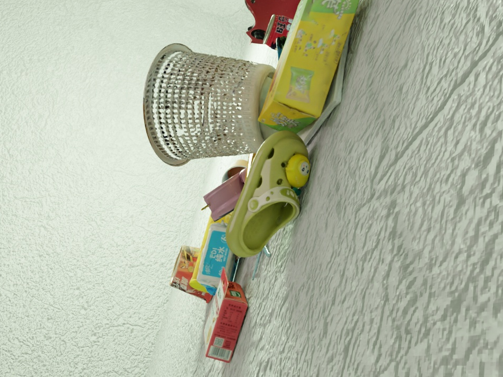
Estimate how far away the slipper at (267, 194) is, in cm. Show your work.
Opposite edges: (290, 131), (244, 257)
Real size across the view ≈ 18.6 cm
Size in the image = sqrt((290 - 244)^2 + (257 - 131)^2) = 134 px
Focal length ≈ 490 px
Depth = focal length * real size / size in the image = 490 * 18.6 / 134 = 68.0 cm
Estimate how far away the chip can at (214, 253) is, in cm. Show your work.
Opposite edges: (230, 213), (205, 293)
Real size across the view ≈ 19.9 cm
Size in the image = sqrt((230 - 205)^2 + (293 - 213)^2) = 84 px
Depth = focal length * real size / size in the image = 490 * 19.9 / 84 = 116.1 cm
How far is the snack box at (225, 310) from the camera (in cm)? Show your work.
Opposite edges: (236, 282), (213, 358)
Real size across the view ≈ 13.6 cm
Size in the image = sqrt((236 - 213)^2 + (358 - 282)^2) = 79 px
Depth = focal length * real size / size in the image = 490 * 13.6 / 79 = 84.4 cm
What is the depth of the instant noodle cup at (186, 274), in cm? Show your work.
Opposite edges: (182, 246), (208, 302)
Real size across the view ≈ 15.8 cm
Size in the image = sqrt((208 - 182)^2 + (302 - 246)^2) = 62 px
Depth = focal length * real size / size in the image = 490 * 15.8 / 62 = 124.9 cm
